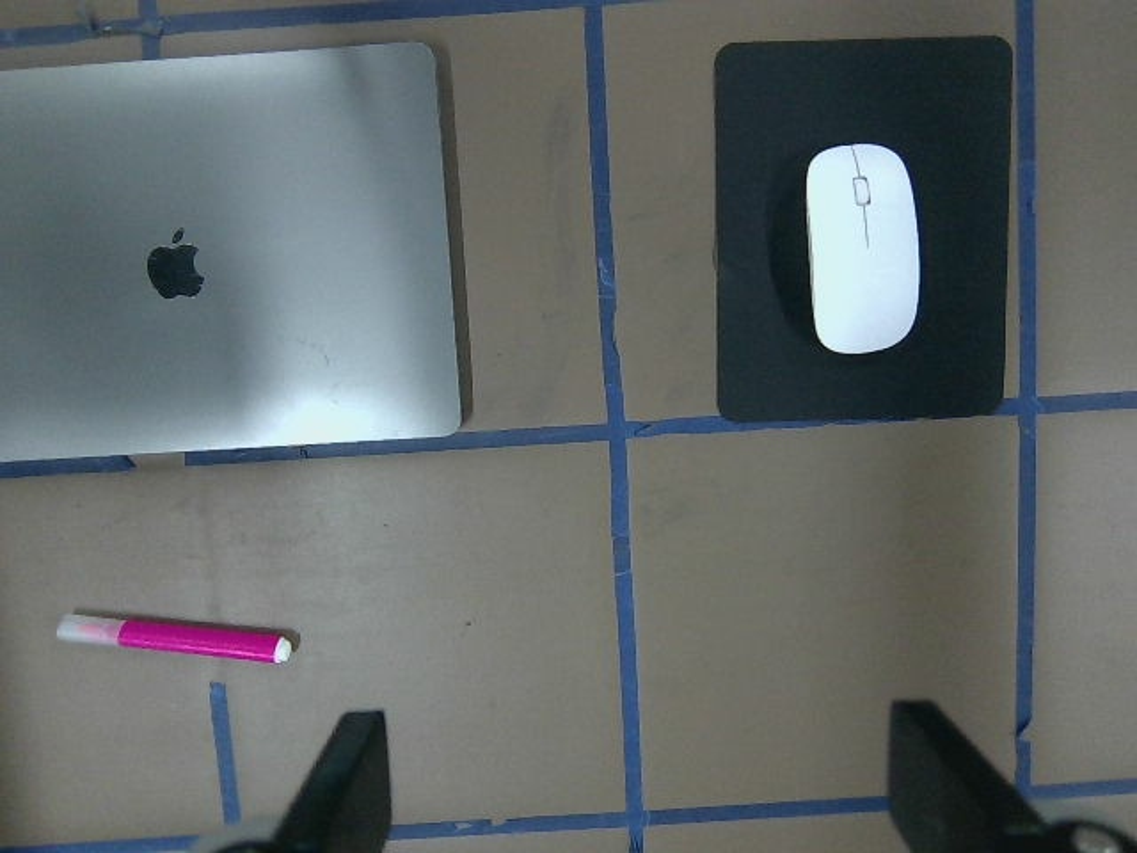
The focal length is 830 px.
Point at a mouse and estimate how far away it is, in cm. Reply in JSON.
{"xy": [858, 185], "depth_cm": 43.7}
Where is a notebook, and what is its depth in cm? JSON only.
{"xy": [226, 247], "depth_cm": 45.7}
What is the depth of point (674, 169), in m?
0.459
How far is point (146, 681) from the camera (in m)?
0.494
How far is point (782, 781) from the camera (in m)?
0.503
